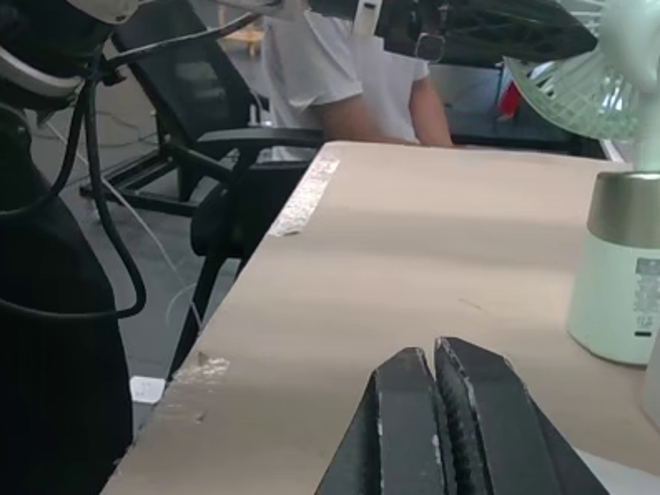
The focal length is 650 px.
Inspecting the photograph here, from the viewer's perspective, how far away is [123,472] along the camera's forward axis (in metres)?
0.309

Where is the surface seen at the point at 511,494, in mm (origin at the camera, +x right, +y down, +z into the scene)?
(18, 24, 62)

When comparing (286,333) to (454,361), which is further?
(286,333)

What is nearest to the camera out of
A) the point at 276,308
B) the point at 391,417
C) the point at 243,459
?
the point at 391,417

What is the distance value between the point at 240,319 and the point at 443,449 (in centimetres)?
36.5

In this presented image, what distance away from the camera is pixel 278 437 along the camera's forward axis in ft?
1.088

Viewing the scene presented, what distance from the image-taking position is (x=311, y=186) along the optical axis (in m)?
0.649

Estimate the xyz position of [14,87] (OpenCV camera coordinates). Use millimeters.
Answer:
(-152, -77, 336)

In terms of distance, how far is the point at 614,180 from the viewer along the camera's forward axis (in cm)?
37.2

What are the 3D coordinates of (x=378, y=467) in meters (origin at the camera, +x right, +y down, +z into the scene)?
(0.005, 0.023, 0.068)

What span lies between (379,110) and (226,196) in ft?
1.024

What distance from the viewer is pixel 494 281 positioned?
478 millimetres

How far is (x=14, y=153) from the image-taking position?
366mm

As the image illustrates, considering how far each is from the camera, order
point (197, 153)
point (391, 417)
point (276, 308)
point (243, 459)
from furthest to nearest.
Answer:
point (197, 153)
point (276, 308)
point (243, 459)
point (391, 417)

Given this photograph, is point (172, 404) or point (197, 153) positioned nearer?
point (172, 404)

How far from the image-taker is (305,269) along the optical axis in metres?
0.491

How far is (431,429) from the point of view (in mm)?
71

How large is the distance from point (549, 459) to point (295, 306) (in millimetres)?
382

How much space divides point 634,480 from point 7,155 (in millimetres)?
364

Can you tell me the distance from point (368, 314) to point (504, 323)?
0.092 m

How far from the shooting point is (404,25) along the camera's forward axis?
12.76 inches

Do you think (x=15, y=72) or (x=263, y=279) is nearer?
(x=15, y=72)
